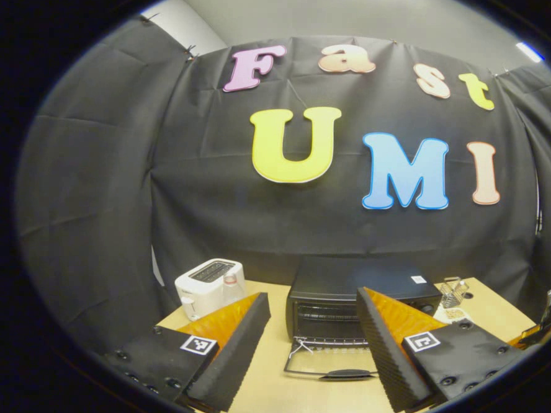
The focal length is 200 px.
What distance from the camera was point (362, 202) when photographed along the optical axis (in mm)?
648

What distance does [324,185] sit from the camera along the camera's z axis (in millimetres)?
677

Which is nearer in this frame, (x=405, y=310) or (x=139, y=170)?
(x=405, y=310)

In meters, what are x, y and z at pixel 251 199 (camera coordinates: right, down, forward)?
(-0.092, -0.031, 0.751)

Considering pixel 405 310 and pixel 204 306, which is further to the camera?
pixel 204 306

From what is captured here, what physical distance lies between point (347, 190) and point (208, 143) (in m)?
0.609

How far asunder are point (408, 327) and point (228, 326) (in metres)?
0.101

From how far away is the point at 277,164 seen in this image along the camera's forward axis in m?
0.713

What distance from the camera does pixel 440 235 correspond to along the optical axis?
569mm

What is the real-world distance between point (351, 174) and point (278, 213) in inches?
12.18

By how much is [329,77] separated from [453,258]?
1.041 meters

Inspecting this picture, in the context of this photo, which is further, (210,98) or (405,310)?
(210,98)

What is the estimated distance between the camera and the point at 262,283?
786 mm

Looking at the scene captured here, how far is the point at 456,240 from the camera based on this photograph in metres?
0.547

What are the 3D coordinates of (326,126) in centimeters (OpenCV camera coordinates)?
(17.5, -33.5, 65.2)

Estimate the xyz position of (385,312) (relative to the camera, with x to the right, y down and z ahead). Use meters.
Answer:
(0.064, 0.076, 0.092)

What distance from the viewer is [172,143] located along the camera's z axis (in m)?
0.818

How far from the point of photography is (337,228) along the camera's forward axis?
685 millimetres

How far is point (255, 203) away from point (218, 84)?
0.703 metres

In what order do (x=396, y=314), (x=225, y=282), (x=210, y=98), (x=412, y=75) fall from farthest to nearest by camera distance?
1. (x=210, y=98)
2. (x=412, y=75)
3. (x=225, y=282)
4. (x=396, y=314)

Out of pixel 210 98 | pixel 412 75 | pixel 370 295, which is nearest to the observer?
pixel 370 295

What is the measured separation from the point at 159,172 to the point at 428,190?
1162mm

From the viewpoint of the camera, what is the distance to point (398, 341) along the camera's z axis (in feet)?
0.193
